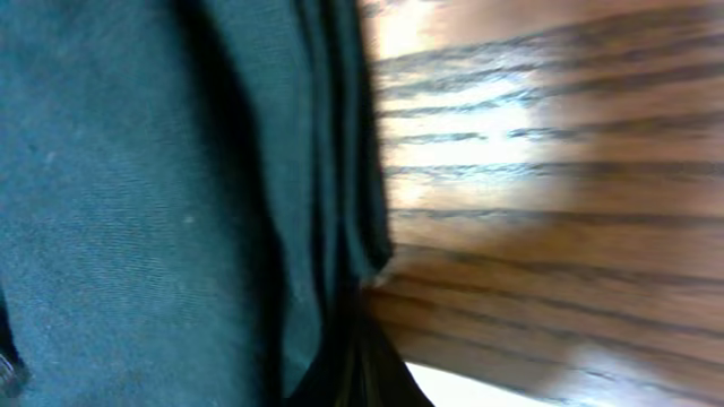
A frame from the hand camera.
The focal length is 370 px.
> Tell me how far into the scene pixel (475, 273) sits, measured from the camera.
Approximately 79 millimeters.
> what is distance of pixel (420, 106) to the camera
Approximately 74 millimeters.
> Assess if pixel (675, 352) is at a larger distance from the camera than pixel (225, 310). Return a boolean.
False
> which is deeper pixel (91, 293) or pixel (518, 79)
Pixel (91, 293).
> What distance separates pixel (475, 273) from pixel (675, 352)?
Approximately 37 millimeters.
